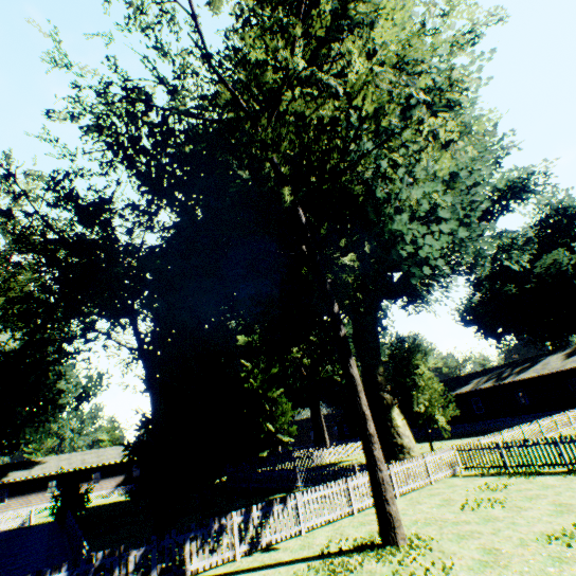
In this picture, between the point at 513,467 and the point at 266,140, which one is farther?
the point at 513,467

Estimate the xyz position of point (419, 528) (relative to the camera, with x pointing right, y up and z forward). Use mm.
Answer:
(4037, -7341, 10415)

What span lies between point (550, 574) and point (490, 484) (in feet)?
27.5

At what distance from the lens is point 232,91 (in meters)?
11.2

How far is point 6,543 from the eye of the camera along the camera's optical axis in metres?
24.4

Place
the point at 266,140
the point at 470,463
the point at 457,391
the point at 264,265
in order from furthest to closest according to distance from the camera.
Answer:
the point at 457,391
the point at 264,265
the point at 470,463
the point at 266,140

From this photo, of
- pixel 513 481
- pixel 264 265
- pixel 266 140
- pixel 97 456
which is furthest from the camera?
pixel 97 456

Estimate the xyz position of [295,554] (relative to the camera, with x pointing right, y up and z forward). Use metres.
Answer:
(0.25, -8.01, 10.41)

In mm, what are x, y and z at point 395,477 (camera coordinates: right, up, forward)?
(5154, -9010, 16277)

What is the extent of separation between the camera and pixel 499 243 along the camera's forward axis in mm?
35107

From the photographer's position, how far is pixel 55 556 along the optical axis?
17.0 meters

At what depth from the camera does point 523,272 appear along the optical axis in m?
48.7

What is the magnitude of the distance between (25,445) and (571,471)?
187 feet

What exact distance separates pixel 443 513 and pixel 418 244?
34.6ft

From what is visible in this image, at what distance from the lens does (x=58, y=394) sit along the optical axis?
137ft

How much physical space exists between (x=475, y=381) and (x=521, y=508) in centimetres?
3324

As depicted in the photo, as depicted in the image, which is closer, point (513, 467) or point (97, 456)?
point (513, 467)

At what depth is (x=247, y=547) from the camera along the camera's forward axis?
11236 mm

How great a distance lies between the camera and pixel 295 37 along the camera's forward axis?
1028cm

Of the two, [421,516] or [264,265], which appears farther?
[264,265]

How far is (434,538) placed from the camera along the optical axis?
30.8 ft

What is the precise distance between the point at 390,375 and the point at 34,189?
27897 millimetres

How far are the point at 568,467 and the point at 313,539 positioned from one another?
10.9 m
